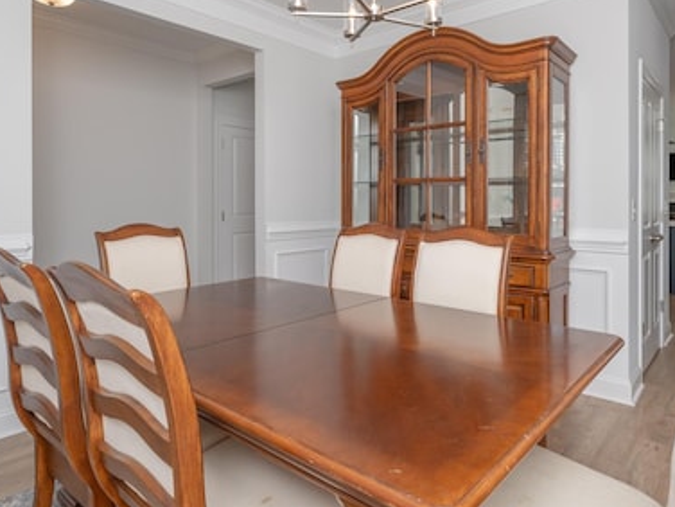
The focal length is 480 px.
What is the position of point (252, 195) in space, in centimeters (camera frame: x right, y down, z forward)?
(-86, -63, 505)

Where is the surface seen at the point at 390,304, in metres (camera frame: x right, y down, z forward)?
(0.21, 0.19, 1.88)

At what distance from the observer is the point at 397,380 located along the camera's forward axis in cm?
112

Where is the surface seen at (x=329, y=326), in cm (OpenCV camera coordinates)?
(-2, 22, 159)

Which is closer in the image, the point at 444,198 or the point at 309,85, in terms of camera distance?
the point at 444,198

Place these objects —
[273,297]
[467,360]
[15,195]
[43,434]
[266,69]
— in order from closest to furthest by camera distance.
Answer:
[467,360]
[43,434]
[273,297]
[15,195]
[266,69]

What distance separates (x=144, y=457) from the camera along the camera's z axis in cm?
98

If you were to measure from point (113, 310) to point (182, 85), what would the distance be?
4.19 m

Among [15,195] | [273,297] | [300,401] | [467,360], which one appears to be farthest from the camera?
[15,195]

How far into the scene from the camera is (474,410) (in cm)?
96

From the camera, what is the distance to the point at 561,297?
264 centimetres

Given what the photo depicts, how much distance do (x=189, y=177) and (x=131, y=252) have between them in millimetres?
2514

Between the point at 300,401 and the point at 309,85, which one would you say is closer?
the point at 300,401

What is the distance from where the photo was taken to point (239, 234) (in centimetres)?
501

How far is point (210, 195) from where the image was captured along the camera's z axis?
4.75 meters

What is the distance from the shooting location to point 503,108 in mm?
2621

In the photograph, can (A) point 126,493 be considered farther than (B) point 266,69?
No

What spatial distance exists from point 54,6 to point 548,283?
12.1 feet

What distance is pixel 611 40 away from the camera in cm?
252

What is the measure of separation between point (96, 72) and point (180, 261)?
2.40 meters

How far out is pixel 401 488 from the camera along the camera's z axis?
0.73 metres

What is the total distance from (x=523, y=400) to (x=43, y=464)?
138 centimetres

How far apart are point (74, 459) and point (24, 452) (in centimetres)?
148
